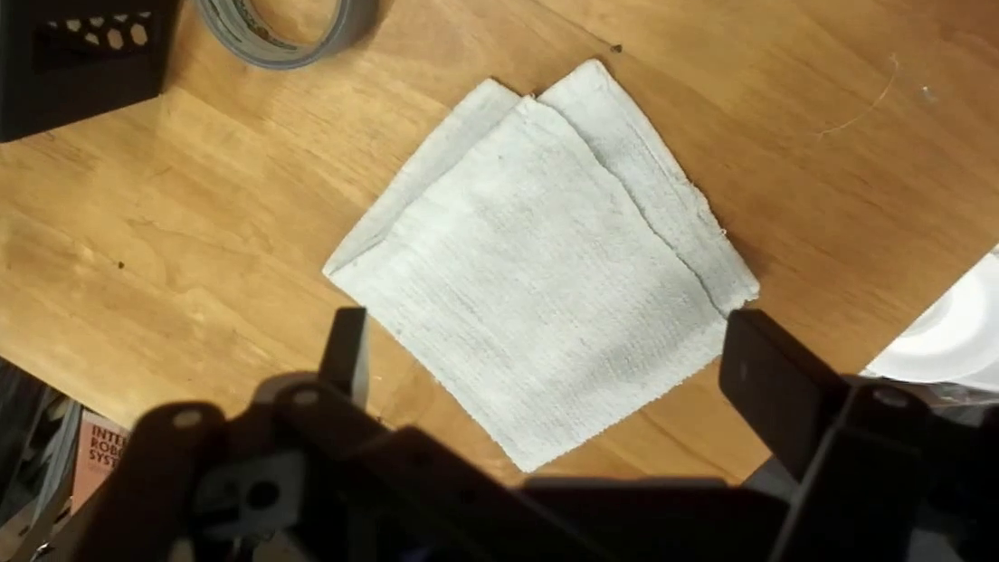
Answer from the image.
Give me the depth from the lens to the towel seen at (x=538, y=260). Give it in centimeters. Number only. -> 39.8
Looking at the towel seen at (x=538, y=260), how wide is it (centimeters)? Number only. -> 21.5
